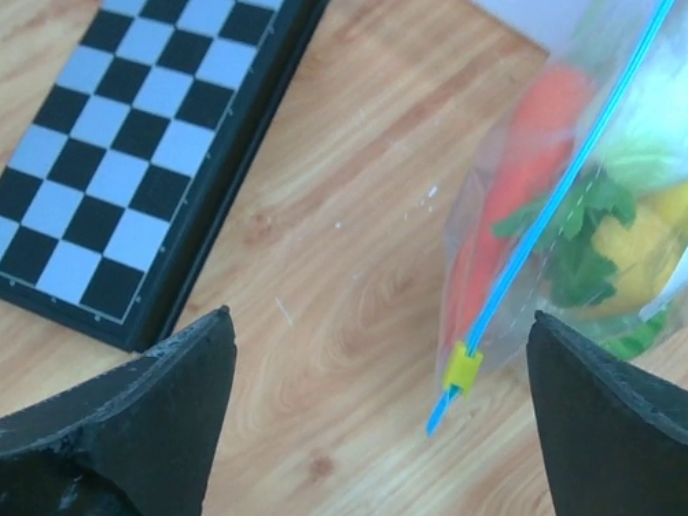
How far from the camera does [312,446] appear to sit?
0.378 m

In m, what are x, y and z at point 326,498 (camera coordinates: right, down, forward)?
(-0.011, 0.149, 0.367)

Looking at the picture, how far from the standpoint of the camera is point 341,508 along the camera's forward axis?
364mm

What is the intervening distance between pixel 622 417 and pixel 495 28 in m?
0.414

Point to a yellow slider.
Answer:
(463, 367)

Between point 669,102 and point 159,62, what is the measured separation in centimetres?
35.6

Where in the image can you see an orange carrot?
(529, 153)

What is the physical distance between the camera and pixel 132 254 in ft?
1.319

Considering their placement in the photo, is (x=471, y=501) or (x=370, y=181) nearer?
(x=471, y=501)

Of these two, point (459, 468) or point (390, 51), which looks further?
point (390, 51)

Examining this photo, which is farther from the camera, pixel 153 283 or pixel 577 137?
pixel 153 283

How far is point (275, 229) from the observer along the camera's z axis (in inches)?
16.86

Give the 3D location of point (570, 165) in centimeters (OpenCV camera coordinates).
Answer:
(8.4, -3.4, 21.4)

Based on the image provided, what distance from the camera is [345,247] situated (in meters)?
0.414

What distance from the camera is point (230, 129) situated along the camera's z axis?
417 millimetres

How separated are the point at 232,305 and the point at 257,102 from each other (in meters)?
0.146

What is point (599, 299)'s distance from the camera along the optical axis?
23.1cm

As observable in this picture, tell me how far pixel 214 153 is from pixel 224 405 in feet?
0.977

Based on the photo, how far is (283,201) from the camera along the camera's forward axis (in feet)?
1.424
